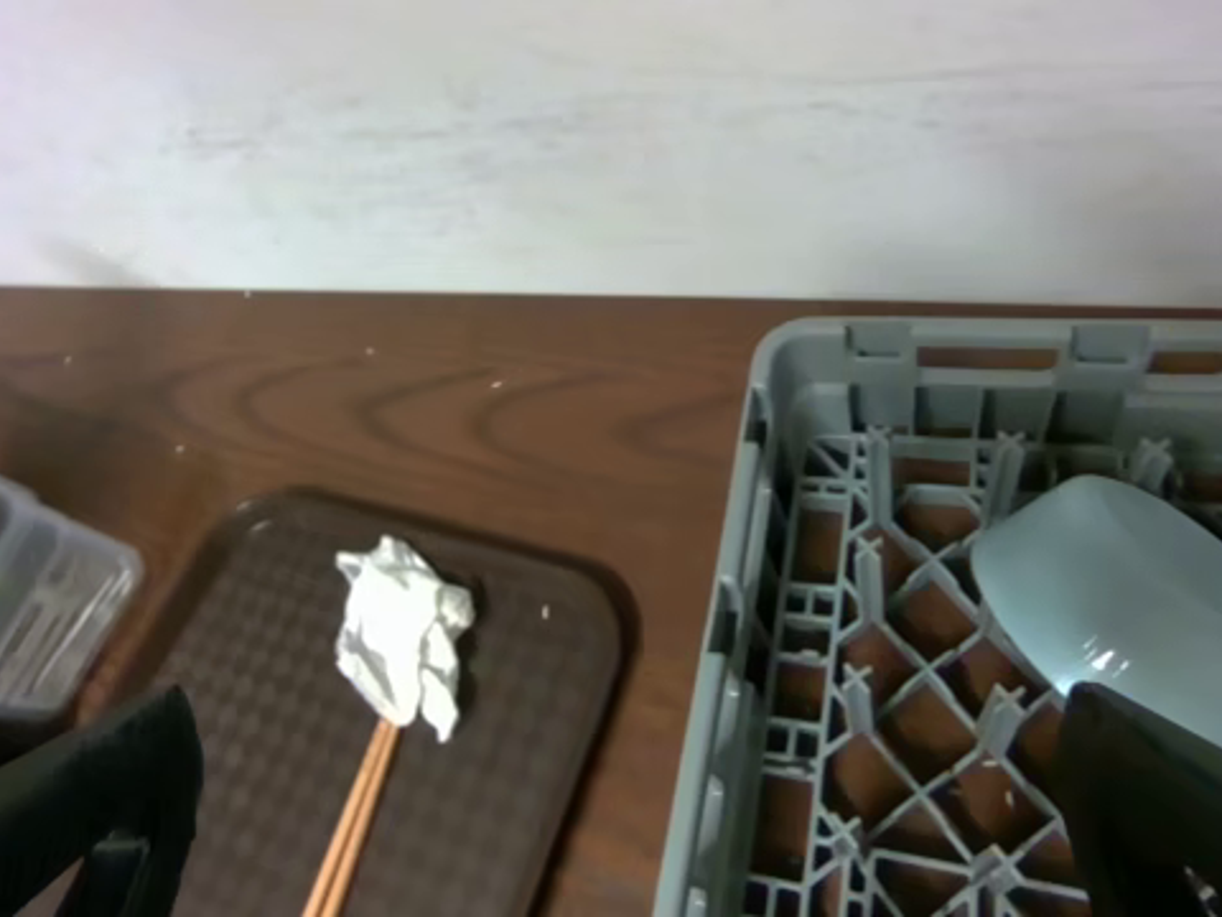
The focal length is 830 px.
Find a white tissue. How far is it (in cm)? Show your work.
Location: (408, 612)
Edges: (404, 543), (404, 724)
Size in the image = 724 - 543 = 181 px
Physical size ~ 10.5 cm
Depth = focal length * physical size / size in the image = 830 * 10.5 / 181 = 48.1 cm
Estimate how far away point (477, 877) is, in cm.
39.5
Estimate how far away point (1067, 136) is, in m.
0.381
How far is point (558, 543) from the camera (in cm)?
48.0
